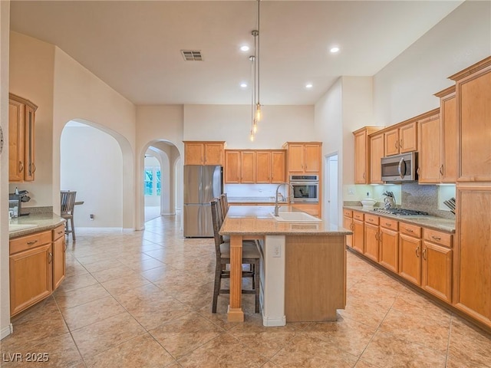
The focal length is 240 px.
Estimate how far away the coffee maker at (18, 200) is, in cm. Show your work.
Edges: (16, 187), (16, 217)
Physical span ≈ 38.2 cm
Span in the image = 217 - 187 = 30 px
Distance = focal length · physical span / span in the image = 240 · 38.2 / 30 = 305.6 cm
